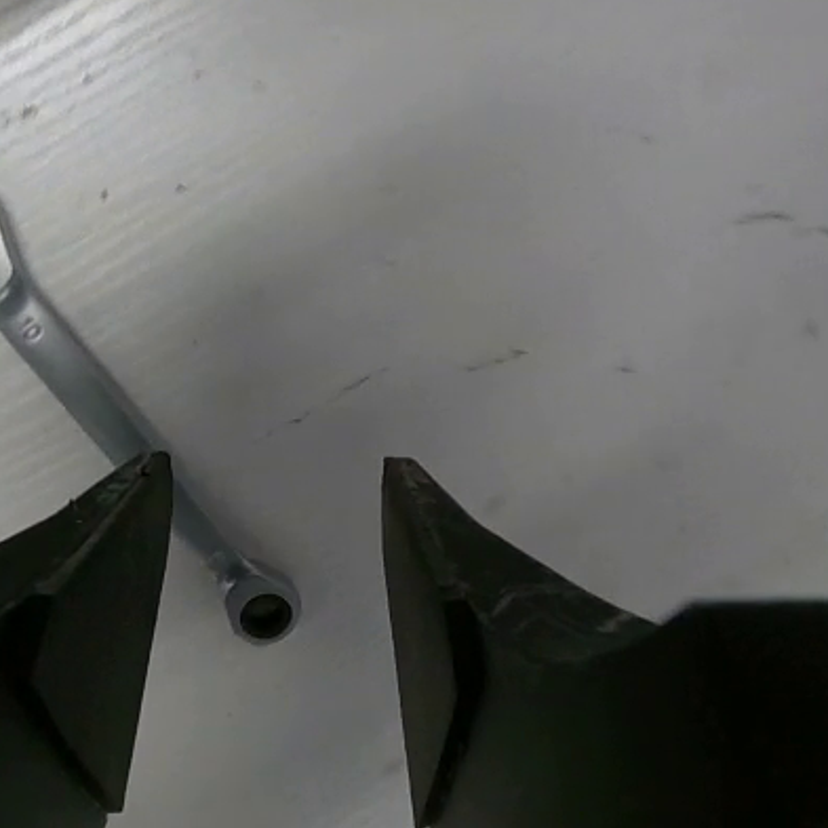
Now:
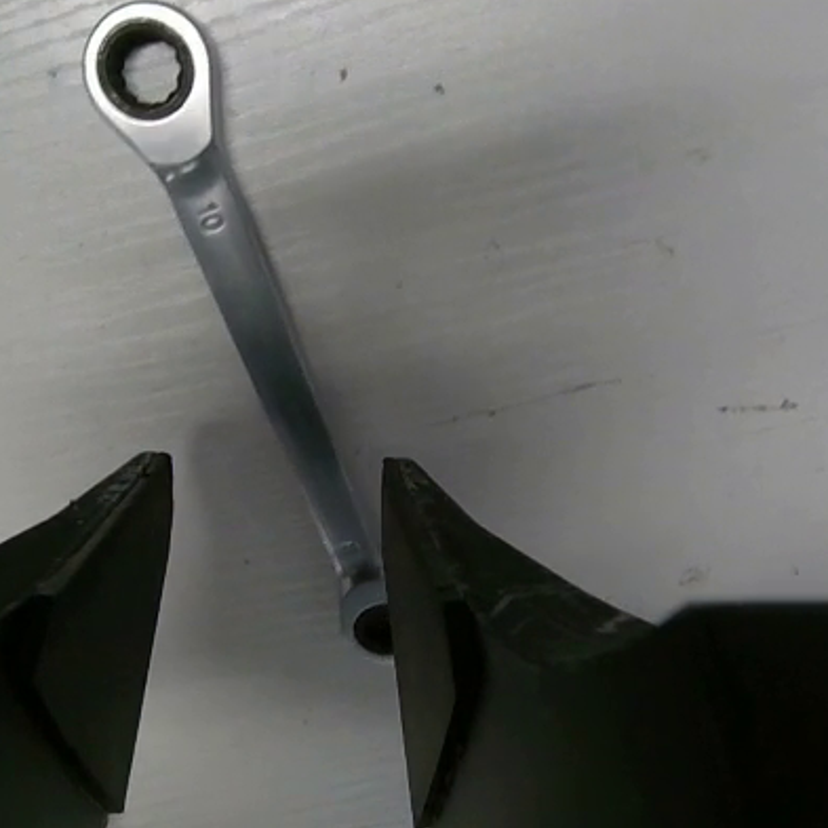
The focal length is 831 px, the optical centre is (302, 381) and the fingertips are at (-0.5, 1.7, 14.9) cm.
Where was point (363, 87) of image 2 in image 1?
[121, 200]
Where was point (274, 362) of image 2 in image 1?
[117, 428]
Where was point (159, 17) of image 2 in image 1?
out of view
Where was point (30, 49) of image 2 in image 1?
out of view
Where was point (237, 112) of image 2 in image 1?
[28, 243]
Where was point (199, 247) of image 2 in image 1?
[27, 354]
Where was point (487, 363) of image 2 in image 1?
[282, 383]
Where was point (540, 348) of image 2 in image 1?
[318, 361]
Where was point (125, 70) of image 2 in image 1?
out of view
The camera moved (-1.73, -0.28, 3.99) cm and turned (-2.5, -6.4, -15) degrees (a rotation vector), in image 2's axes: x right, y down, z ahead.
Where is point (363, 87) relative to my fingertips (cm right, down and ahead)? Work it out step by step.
Same point in image 1: (121, 200)
Lens distortion: small
With the camera's turn undone = (121, 200) rotated by (2.5, 6.4, 15) degrees = (271, 136)
Shift in x = 271 − 363 = -92 px
Pixels from centre = 271 − 302 = -31 px
Depth = (focal length × move right − pixels from centre × move ahead) ÷ shift = (831 × (-1.73) − (-31) × 3.99) ÷ (-92) = (-1437.63 − (-123.69)) ÷ (-92) = -1313.94 ÷ (-92) = 14.3 cm
Right of the camera = (x − centre x) × depth ÷ focal length = (363 − 302) × 14.3 ÷ 831 = 1.0 cm
Down from the camera = (y − centre y) × depth ÷ focal length = (87 − 381) × 14.3 ÷ 831 = -5.1 cm
From the fingertips = (right, down, depth) − fingertips = (1.0, -5.1, 14.3) − (-0.5, 1.7, 14.9) = (1.5, -6.8, -0.6) cm
Is that point where the fingertips would close? no
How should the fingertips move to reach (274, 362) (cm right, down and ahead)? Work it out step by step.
Same point in image 1: (117, 428)
Lens distortion: small
With the camera's turn undone = (117, 428) rotated by (2.5, 6.4, 15) degrees = (210, 355)
Shift in x = 210 − 274 = -64 px
Pixels from centre = 210 − 302 = -92 px
Depth = (focal length × move right − pixels from centre × move ahead) ÷ shift = (831 × (-1.73) − (-92) × 3.99) ÷ (-64) = (-1437.63 − (-367.08)) ÷ (-64) = -1070.55 ÷ (-64) = 16.7 cm
Right of the camera = (x − centre x) × depth ÷ focal length = (274 − 302) × 16.7 ÷ 831 = -0.6 cm
Down from the camera = (y − centre y) × depth ÷ focal length = (362 − 381) × 16.7 ÷ 831 = -0.4 cm
From the fingertips = (right, down, depth) − fingertips = (-0.6, -0.4, 16.7) − (-0.5, 1.7, 14.9) = (-0.1, -2.1, 1.8) cm
Is that point where the fingertips would close? no
